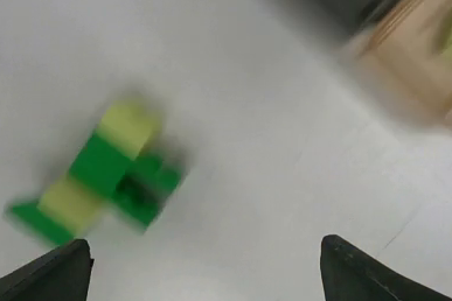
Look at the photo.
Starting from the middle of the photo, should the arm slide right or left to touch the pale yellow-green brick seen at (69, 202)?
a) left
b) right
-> a
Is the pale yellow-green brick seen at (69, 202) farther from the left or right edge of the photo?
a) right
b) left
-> a
